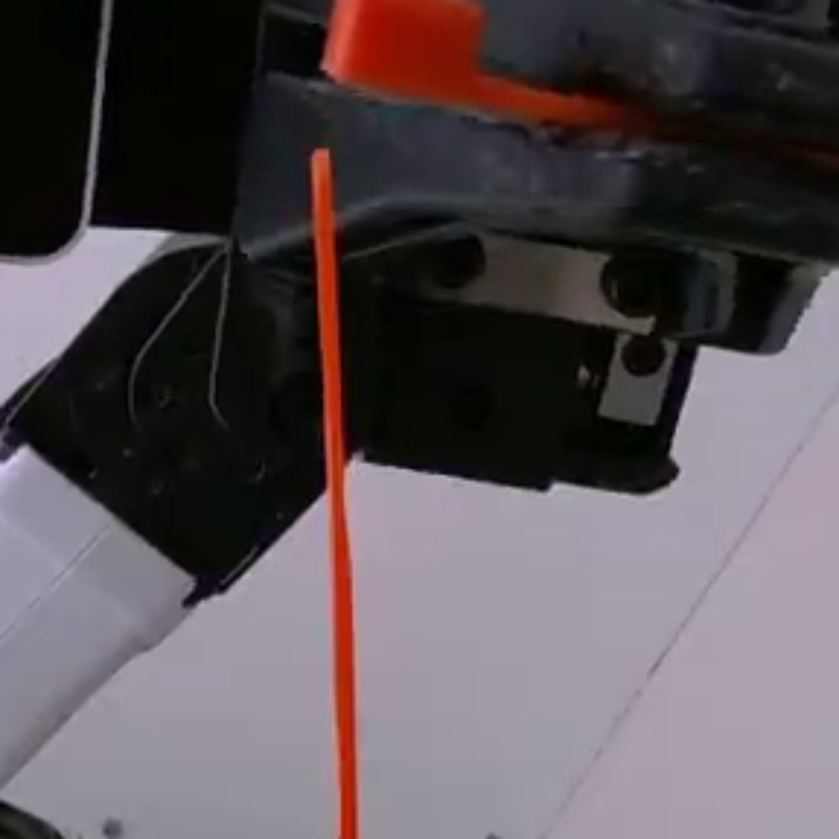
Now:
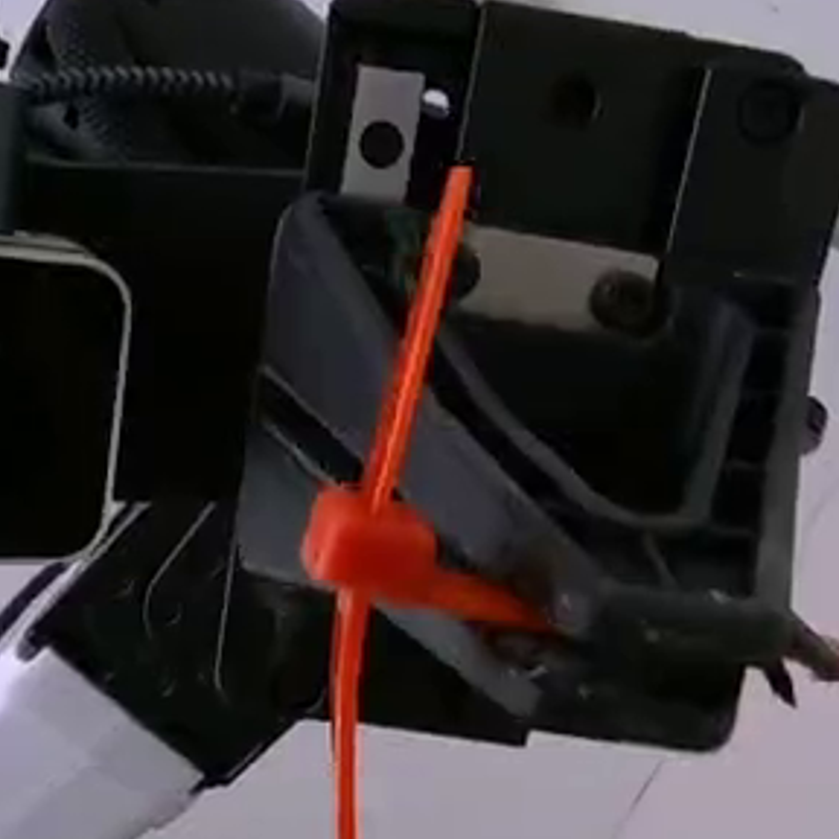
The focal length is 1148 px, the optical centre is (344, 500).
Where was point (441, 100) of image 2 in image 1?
out of view
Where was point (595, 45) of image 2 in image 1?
moved
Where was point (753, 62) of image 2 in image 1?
moved
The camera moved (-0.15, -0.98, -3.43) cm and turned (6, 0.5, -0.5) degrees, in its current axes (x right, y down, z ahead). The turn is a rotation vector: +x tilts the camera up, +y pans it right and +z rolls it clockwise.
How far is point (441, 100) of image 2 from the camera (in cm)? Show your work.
Same point in image 1: out of view, so can't triangulate
Estimated depth ≈ 14.9 cm
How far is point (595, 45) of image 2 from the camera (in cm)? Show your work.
Same point in image 1: it moved, so can't triangulate
Estimated depth ≈ 14.4 cm
